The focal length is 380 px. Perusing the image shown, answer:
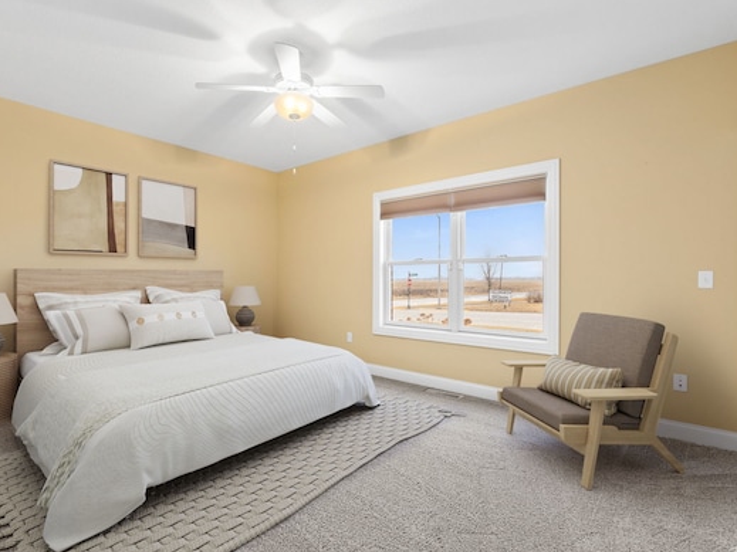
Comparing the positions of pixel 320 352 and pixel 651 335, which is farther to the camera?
pixel 320 352

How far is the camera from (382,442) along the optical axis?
8.49 ft

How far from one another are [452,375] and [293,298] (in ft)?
7.64

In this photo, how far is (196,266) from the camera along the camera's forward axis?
4.36 m

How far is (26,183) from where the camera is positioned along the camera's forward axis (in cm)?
314

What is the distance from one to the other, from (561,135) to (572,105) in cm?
23

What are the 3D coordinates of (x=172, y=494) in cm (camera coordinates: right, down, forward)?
(-101, 112, 192)

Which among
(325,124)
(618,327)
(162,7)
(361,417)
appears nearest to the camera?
(162,7)

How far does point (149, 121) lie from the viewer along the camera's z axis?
349 cm

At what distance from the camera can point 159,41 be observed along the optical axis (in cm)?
235

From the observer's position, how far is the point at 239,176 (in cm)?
475

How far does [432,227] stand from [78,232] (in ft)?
11.4

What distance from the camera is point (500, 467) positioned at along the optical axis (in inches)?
90.4

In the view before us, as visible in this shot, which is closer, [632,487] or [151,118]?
[632,487]

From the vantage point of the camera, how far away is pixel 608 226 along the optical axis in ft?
9.73

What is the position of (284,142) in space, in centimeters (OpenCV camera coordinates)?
(-94, -148, 415)

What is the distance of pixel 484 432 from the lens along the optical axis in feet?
9.23

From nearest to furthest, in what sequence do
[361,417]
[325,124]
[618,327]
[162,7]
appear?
[162,7] → [618,327] → [361,417] → [325,124]

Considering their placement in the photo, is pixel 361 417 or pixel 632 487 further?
pixel 361 417

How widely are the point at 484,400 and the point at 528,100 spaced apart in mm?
2659

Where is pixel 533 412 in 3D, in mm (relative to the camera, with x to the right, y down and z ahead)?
(998, 831, 2383)

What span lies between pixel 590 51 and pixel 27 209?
458 cm

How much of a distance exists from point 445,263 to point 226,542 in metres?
3.04
